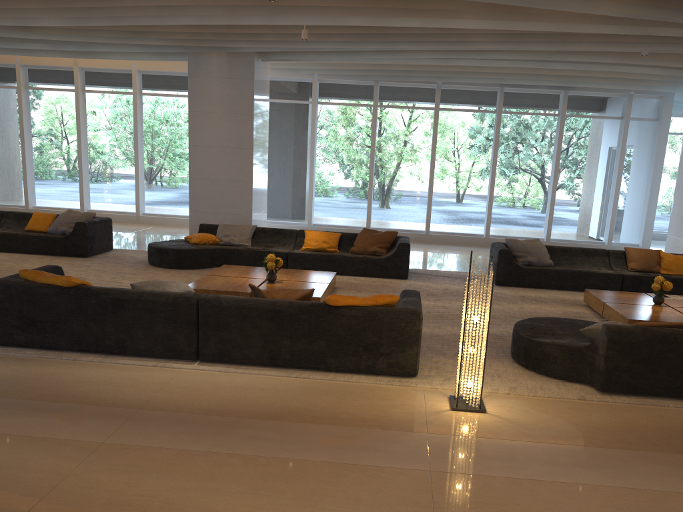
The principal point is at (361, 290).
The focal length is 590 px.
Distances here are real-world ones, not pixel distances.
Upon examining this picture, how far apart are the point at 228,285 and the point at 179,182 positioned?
26.0 ft

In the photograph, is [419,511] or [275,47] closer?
[419,511]

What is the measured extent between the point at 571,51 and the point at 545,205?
476cm

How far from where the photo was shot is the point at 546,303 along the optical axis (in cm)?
804

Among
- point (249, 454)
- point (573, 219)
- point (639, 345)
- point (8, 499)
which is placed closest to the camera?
point (8, 499)

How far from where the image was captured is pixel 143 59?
1193 cm

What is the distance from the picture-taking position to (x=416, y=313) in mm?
4843

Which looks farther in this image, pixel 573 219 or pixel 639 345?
pixel 573 219

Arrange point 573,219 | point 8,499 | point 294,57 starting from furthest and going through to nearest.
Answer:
point 573,219, point 294,57, point 8,499

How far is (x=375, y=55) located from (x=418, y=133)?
3.55 m

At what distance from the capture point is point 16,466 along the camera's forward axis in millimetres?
3304

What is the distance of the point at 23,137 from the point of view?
45.6 ft

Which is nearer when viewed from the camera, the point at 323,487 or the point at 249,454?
the point at 323,487

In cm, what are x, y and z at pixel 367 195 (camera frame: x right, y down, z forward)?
(12, -221, 1383)

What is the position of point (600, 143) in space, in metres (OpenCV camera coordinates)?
(5.34, -3.28, 13.23)

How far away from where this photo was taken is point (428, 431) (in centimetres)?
402

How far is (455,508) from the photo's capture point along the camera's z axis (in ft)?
10.3

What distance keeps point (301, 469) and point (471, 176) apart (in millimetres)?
11148

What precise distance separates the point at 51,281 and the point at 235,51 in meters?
6.68

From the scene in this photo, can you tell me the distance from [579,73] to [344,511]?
11.2 metres

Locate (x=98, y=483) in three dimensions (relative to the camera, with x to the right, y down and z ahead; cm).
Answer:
(-142, 104, 319)

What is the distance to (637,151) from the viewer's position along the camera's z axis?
13.2m

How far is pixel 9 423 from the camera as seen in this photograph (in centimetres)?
381
